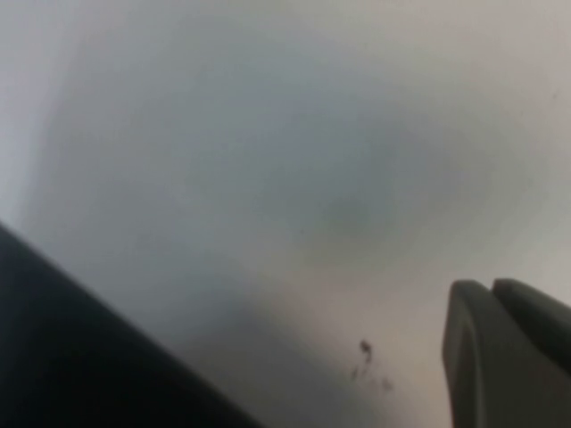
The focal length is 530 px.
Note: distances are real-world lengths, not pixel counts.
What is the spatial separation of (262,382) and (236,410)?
12 millimetres

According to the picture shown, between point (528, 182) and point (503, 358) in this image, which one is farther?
point (528, 182)

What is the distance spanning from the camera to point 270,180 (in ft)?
0.558

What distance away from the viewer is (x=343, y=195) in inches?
6.50

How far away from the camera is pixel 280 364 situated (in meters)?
0.171

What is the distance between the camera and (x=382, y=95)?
16.3cm

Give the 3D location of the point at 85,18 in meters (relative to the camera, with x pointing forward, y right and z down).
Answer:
(0.180, -0.064, -0.067)

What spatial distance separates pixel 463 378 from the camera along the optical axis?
10.6 centimetres

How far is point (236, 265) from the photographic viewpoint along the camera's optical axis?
17.4cm

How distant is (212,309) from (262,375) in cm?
2.6

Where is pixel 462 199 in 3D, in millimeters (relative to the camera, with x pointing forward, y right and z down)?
(156, 54, -6)

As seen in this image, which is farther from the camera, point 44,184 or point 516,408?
point 44,184

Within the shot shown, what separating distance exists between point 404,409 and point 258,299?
0.055m

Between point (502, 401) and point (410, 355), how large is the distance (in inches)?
3.62

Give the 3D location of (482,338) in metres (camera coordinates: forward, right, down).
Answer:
(0.090, 0.034, 0.020)

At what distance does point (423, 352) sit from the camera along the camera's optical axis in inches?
6.29

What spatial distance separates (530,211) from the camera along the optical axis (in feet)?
0.496

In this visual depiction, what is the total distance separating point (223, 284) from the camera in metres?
0.175

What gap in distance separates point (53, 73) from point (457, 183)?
13.6 cm

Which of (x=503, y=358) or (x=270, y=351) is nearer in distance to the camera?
(x=503, y=358)

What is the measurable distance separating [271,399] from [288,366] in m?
0.012
